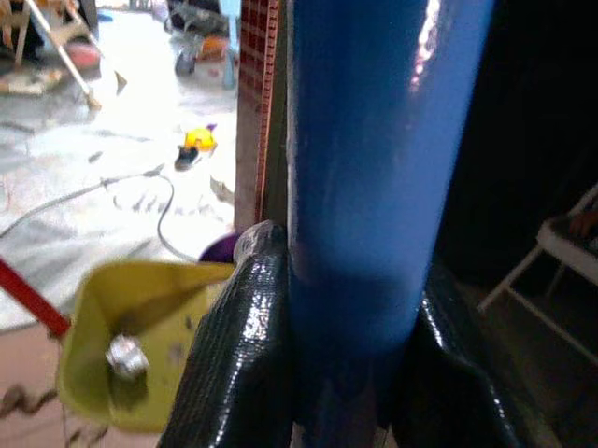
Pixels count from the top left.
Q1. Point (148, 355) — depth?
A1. 22.6 inches

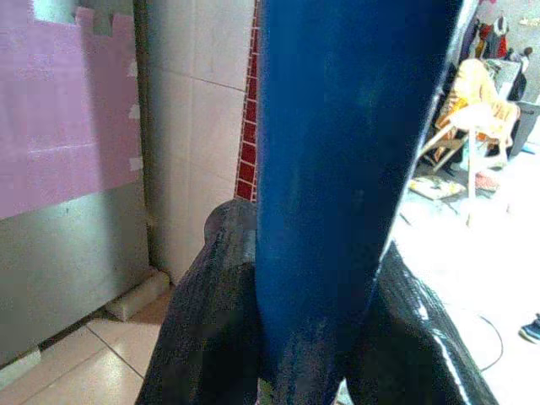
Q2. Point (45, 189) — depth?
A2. 29.6 inches

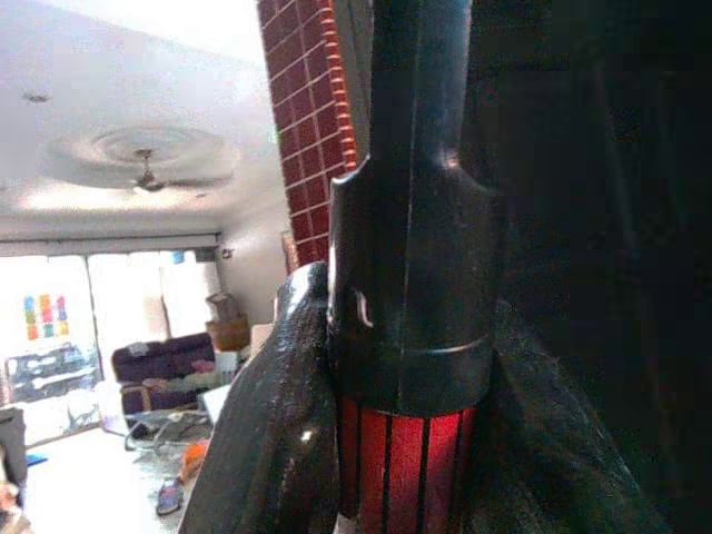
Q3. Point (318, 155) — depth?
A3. 31.3 inches

